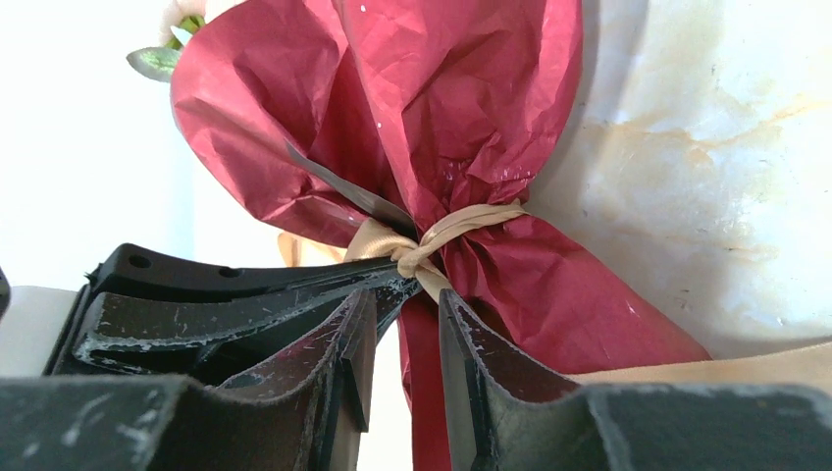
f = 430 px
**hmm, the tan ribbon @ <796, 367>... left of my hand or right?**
right

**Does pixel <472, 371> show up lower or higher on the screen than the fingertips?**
lower

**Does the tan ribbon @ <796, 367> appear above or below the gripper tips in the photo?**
below

